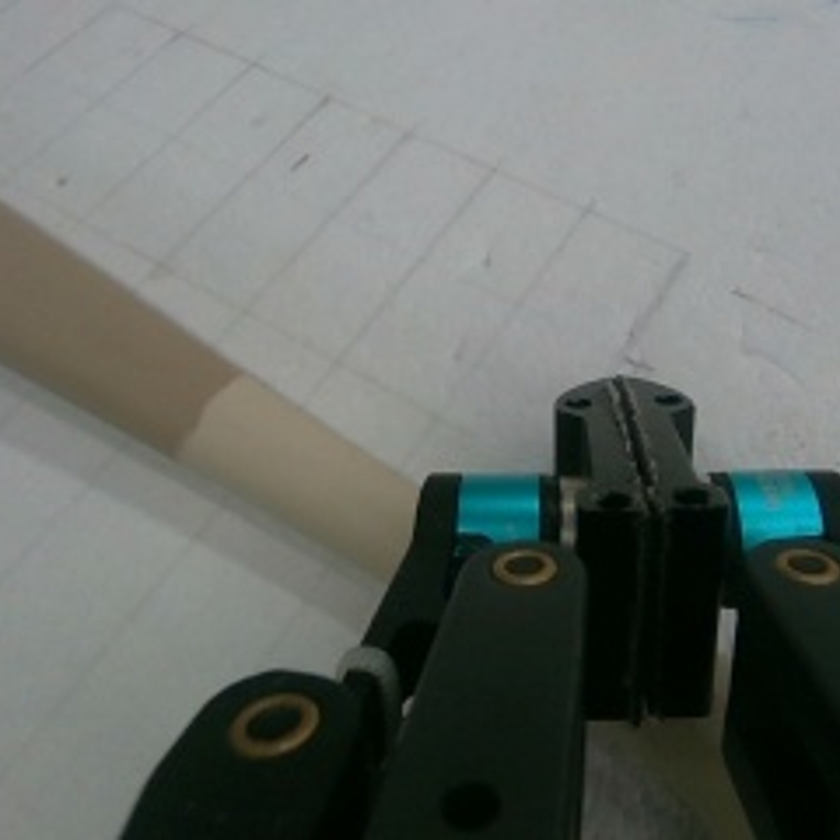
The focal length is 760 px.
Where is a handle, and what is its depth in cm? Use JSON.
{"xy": [22, 299], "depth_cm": 12.3}
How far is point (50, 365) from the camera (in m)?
0.119
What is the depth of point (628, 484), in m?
0.075
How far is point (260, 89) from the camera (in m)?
0.151
